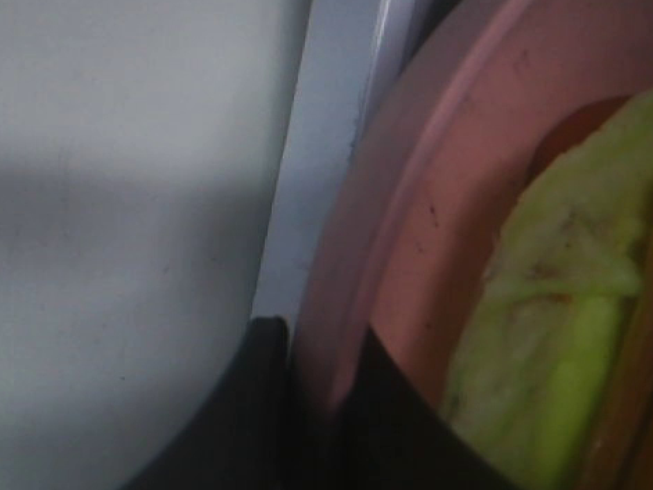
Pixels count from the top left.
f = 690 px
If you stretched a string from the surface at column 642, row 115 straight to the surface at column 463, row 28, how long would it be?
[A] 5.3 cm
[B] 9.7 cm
A
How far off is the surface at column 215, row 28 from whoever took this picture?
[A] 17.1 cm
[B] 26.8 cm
A
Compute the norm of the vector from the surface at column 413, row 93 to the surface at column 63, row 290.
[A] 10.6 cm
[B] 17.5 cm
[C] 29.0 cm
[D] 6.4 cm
A
